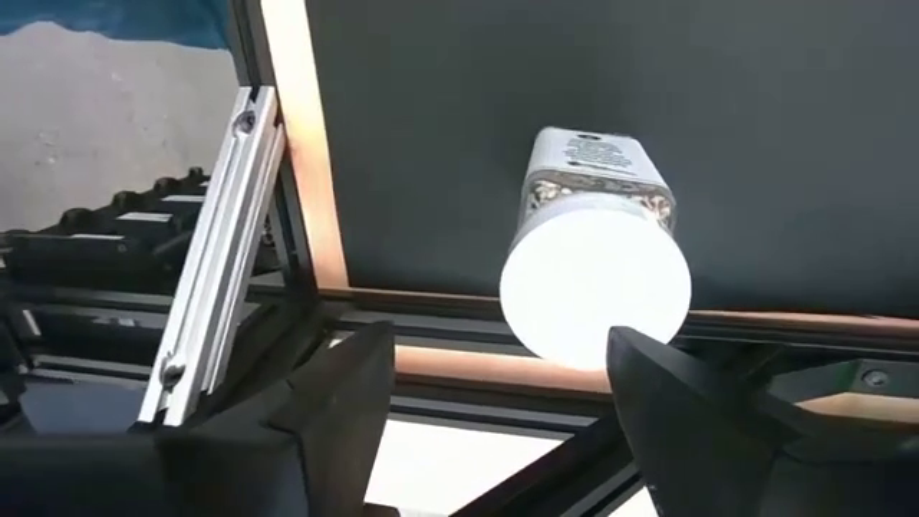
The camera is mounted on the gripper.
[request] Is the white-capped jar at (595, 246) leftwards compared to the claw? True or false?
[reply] false
